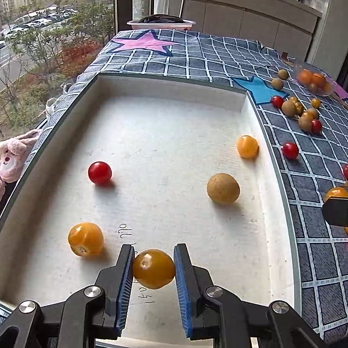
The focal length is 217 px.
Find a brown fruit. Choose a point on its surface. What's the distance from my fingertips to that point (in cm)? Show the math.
Where the fingertips would meet: pixel (154, 251), depth: about 13.1 cm
Brown fruit: pixel (223, 187), depth: about 16.5 cm
Forward = object depth - fingertip depth = 16.5 - 13.1 = 3.4 cm
Right of the fingertips: about 5.5 cm
Down from the fingertips: about -4.0 cm
Distance = sqrt(forward^2 + right^2 + down^2) = sqrt(3.4^2 + 5.5^2 + (-4.0)^2) = 7.6 cm
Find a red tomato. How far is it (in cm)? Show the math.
Location: (99, 173)
Edges: (87, 174), (112, 174)
Span in the image = 112 - 87 = 25 px
True span: about 2.1 cm
Distance = focal length * true span / span in the image = 217 * 2.1 / 25 = 18.2 cm
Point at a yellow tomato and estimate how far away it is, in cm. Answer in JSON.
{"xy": [154, 268], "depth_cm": 10.9}
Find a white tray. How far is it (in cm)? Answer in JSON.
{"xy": [268, 200], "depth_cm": 17.7}
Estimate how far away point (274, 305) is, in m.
0.07
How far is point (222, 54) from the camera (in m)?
0.45
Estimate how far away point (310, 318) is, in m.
0.12
